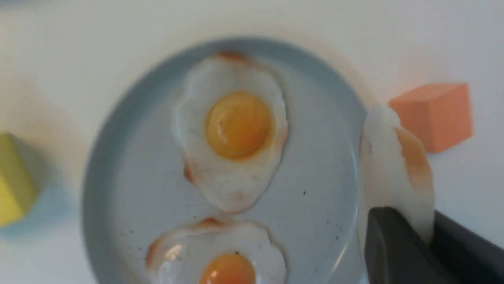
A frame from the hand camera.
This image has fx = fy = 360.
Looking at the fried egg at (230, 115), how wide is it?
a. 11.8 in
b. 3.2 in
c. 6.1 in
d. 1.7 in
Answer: b
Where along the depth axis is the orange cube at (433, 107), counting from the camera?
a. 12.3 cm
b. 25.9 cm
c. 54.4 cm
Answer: b
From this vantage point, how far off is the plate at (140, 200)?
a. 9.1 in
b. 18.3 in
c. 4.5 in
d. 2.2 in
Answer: a
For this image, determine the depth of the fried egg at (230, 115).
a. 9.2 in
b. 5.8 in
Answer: a
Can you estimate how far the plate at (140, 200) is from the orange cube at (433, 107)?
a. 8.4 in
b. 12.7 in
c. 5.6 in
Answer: a
